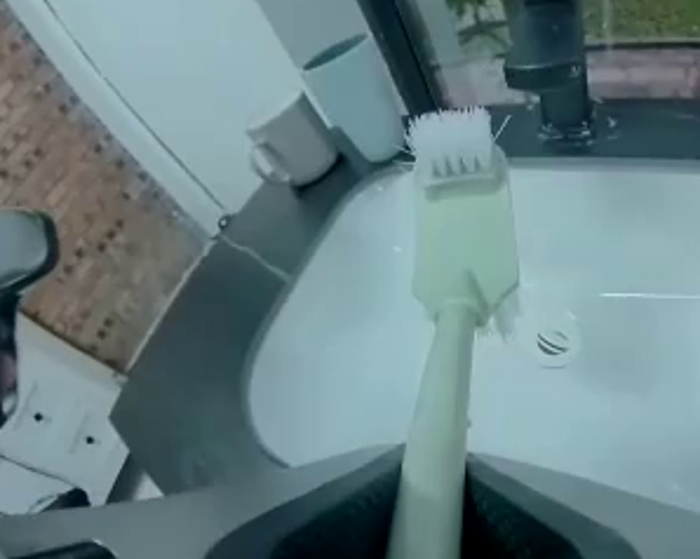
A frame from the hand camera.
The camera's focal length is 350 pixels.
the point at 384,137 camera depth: 16.3 inches.
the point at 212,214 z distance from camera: 82.6 inches.
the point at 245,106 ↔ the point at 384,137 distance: 29.8 inches.
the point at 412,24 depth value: 36.2 inches.
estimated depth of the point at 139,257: 88.5 inches.
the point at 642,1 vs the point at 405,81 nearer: The point at 642,1.
